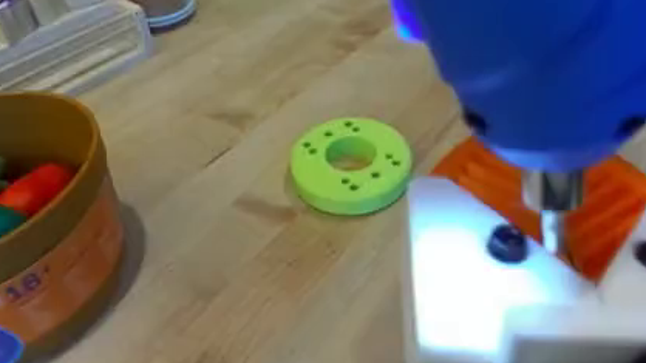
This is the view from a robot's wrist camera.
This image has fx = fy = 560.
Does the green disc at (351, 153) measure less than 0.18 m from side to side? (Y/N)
Y
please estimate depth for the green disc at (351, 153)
I'd estimate 42.7 cm.
